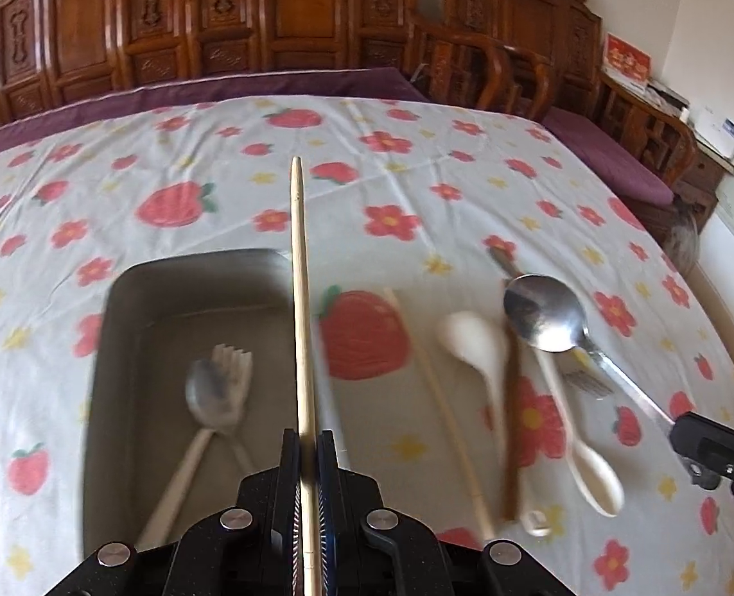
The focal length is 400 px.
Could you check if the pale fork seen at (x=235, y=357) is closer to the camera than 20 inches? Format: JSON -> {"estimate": true}
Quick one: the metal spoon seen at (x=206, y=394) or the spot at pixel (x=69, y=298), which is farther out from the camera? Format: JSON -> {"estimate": "spot at pixel (x=69, y=298)"}
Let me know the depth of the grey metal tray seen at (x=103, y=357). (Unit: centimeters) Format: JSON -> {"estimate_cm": 17.6}
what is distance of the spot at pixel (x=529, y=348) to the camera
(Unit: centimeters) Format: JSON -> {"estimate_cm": 29.0}
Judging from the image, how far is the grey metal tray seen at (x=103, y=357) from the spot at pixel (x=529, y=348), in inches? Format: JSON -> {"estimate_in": 11.5}
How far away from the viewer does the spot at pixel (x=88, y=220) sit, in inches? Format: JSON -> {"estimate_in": 12.7}
